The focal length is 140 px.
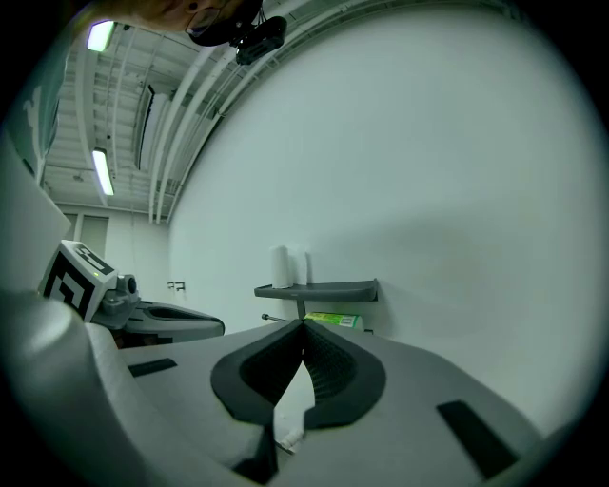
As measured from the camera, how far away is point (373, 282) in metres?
0.260

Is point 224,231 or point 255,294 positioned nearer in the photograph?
point 255,294

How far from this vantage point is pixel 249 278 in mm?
528

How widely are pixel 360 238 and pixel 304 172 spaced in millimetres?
254

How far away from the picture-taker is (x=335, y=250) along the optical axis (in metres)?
0.331

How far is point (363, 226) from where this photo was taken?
294mm

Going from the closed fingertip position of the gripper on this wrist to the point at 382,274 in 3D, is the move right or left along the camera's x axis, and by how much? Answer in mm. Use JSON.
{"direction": "right", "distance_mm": 163}

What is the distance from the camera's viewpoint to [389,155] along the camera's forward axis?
0.261m

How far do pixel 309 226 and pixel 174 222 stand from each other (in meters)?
2.740

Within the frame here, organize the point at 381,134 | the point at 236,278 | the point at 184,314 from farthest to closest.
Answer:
the point at 236,278
the point at 381,134
the point at 184,314

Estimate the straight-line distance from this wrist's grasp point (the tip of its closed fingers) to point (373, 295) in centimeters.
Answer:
15.3

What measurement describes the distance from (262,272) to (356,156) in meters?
0.452

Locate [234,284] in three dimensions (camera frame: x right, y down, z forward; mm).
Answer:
(-316, 180, 595)

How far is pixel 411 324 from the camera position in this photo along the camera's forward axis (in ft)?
0.732

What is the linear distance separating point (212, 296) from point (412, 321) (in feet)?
3.109

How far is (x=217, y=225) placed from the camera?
0.736m

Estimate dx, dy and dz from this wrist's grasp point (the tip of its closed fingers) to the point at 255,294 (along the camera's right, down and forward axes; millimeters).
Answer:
(-121, 75, 243)

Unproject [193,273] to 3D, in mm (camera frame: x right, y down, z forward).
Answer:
(-934, 241, 1018)

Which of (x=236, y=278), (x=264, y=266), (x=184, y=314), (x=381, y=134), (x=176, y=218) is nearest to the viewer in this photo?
(x=184, y=314)

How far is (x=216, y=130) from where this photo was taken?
44.10 inches

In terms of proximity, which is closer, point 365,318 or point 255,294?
point 365,318

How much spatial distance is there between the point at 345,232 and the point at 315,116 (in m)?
0.412

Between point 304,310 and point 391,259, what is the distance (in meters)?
0.203

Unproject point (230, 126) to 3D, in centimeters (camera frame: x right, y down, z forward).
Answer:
(-57.8, -92.7, 85.6)

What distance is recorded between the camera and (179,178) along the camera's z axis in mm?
1665

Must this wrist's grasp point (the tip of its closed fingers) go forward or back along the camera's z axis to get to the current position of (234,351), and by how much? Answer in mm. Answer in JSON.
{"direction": "back", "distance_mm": 52}

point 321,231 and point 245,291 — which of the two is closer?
point 321,231
